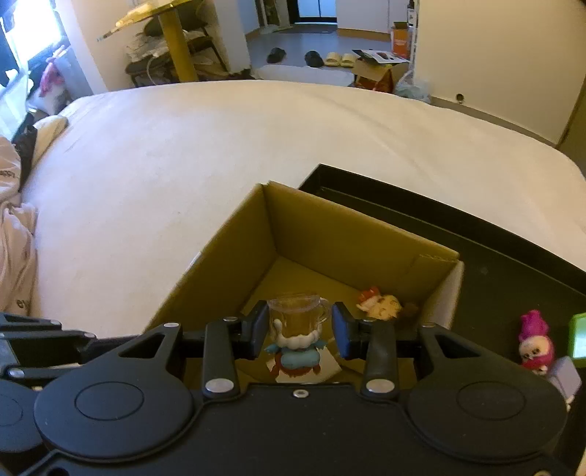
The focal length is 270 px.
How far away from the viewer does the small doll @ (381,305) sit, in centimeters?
20.3 cm
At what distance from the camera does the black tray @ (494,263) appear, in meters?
0.247 m
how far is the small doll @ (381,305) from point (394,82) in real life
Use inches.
53.0 in
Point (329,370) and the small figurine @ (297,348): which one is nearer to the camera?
the small figurine @ (297,348)
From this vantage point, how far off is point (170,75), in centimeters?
113.3 cm
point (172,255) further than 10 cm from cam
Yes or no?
yes
